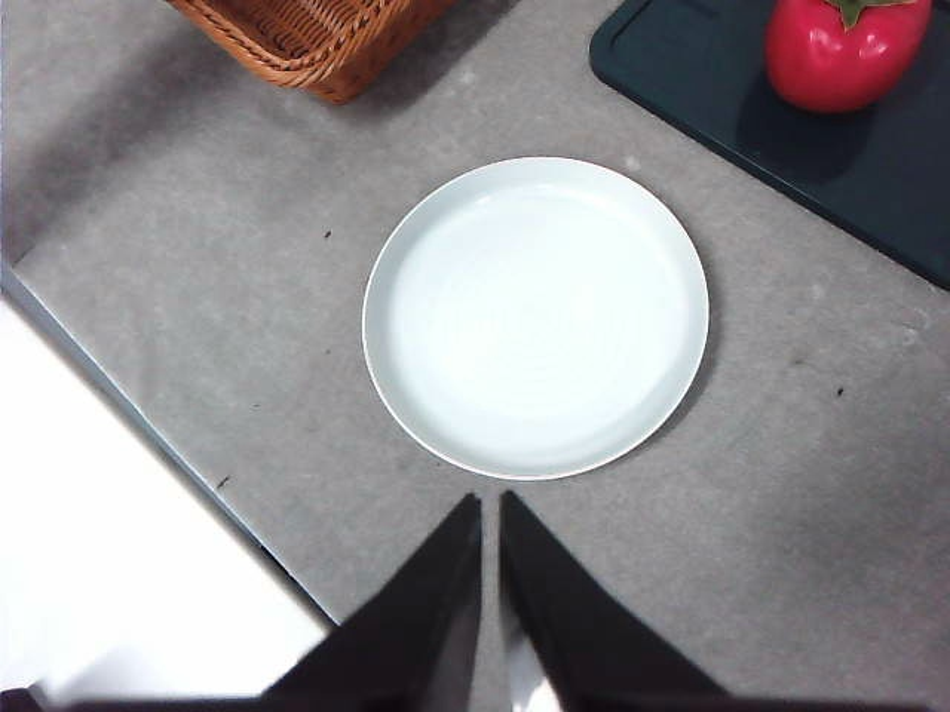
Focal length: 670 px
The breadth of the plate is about 185 millimetres.
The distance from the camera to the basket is 378 millimetres.
